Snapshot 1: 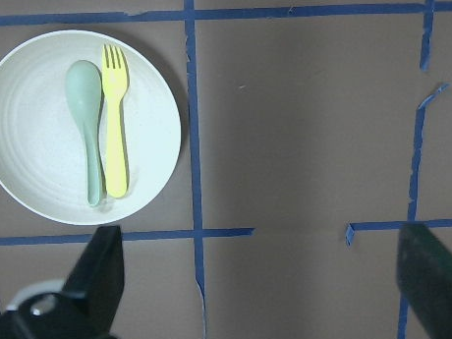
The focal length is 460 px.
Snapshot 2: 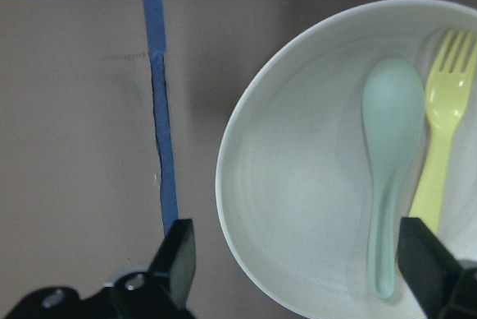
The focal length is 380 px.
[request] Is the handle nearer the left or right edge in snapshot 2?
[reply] right
